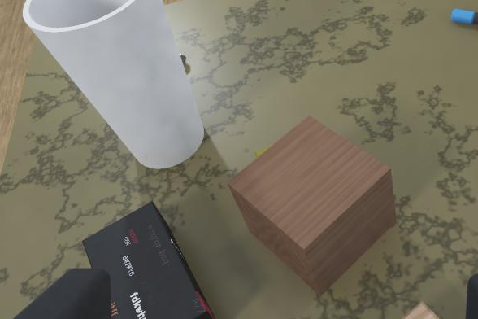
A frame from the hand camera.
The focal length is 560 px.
Please report the left/right offset of the surface at [347, 162] from the gripper.
1.0 inches right
Are the gripper and the box at [146, 268] aligned to within 2 inches? Yes or no?
No
How far must I translate sideways so my jaws align with the block at [315, 202]?
0.4 inches right
Tell me whether the cup at [120, 53] is above or below the gripper axis in the wrist view, and how far.
2.1 inches up
What planar nudge makes the fingers point straight at the surface at [467, 28]?
4.5 inches right, then 2.6 inches up
how much do we translate the arm in the plane at right angles to the fingers to target the surface at [210, 61]
2.3 inches left, then 1.7 inches up
